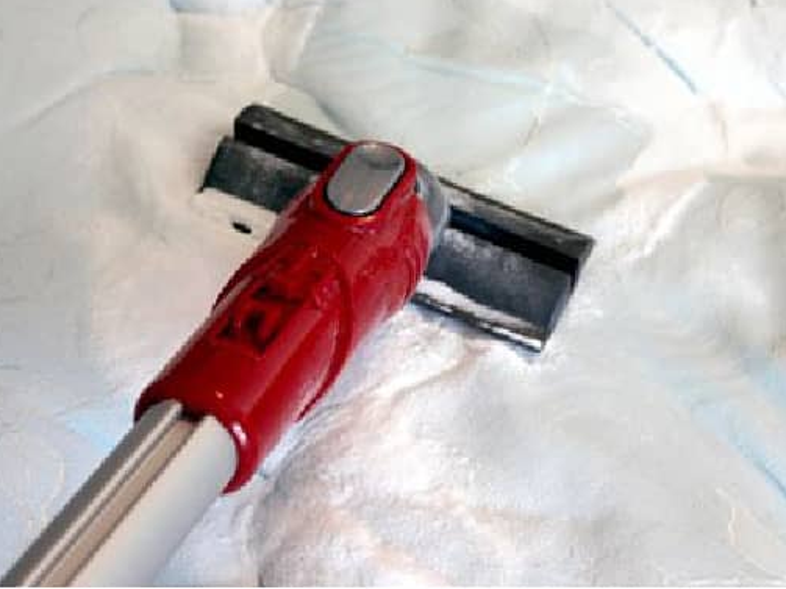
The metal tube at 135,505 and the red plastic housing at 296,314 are 0.09 metres apart.
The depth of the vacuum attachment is 0.75 metres.
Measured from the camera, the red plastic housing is 0.65 metres away.
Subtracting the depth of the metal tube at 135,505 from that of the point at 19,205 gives 0.17 metres.
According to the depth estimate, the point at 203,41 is 0.84 metres from the camera.
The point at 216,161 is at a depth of 0.77 metres.
